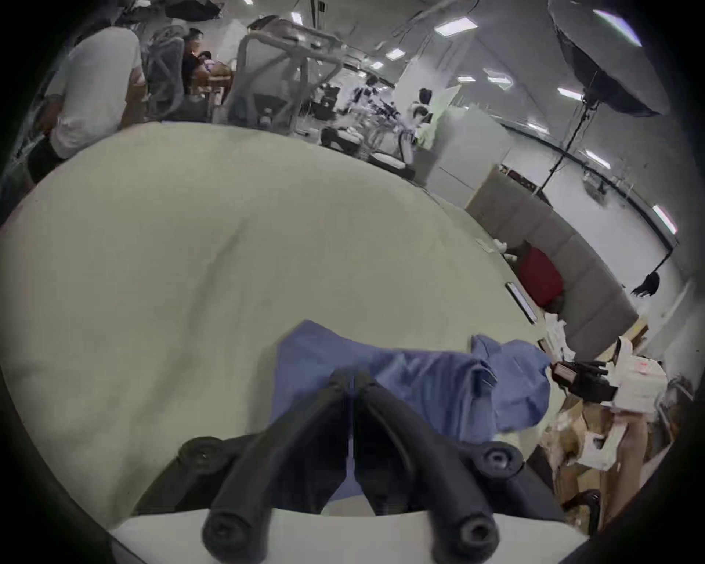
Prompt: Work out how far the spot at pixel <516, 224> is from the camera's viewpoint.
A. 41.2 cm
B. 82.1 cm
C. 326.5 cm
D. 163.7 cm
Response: B. 82.1 cm

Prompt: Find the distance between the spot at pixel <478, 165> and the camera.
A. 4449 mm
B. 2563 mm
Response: B. 2563 mm

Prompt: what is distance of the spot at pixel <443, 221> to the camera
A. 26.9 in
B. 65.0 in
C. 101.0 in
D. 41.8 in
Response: A. 26.9 in

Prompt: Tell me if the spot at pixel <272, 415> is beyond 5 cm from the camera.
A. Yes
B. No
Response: A. Yes

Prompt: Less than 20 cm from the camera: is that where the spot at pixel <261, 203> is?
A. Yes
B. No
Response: B. No

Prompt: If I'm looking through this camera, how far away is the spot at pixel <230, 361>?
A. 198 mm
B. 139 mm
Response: B. 139 mm

